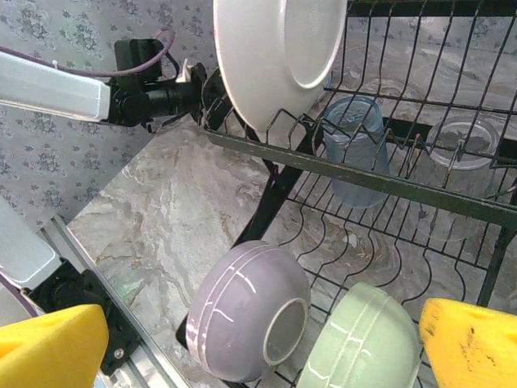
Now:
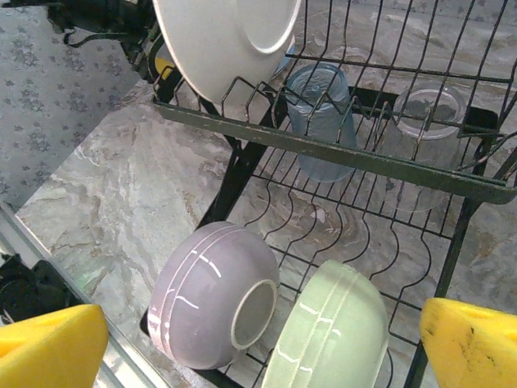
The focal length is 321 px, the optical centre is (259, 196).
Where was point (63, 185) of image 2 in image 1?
[110, 201]
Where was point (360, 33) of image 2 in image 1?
[395, 67]
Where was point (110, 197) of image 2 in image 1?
[151, 214]
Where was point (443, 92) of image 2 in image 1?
[476, 125]
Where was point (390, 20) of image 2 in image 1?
[425, 55]
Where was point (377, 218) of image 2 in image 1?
[409, 245]
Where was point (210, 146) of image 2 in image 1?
[247, 170]
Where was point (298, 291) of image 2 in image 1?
[328, 313]
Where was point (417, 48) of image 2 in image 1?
[451, 81]
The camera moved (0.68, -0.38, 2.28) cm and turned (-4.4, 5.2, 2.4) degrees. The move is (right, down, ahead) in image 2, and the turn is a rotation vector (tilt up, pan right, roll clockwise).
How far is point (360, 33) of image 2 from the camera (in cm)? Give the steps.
Match in image 1: (395, 67)
Lens distortion: small
With the camera's turn undone = (395, 67) rotated by (4.4, -5.2, -2.4) degrees = (360, 37)
Disparity in y = 37 − 33 = 4 px, too small to triangulate
Depth by eye ≈ 58.7 cm
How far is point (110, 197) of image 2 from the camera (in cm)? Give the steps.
Match in image 1: (151, 214)
Lens distortion: small
With the camera's turn undone = (151, 214) rotated by (4.4, -5.2, -2.4) degrees = (118, 195)
Disparity in x = 118 − 110 = 8 px, too small to triangulate
Depth by eye ≈ 57.7 cm
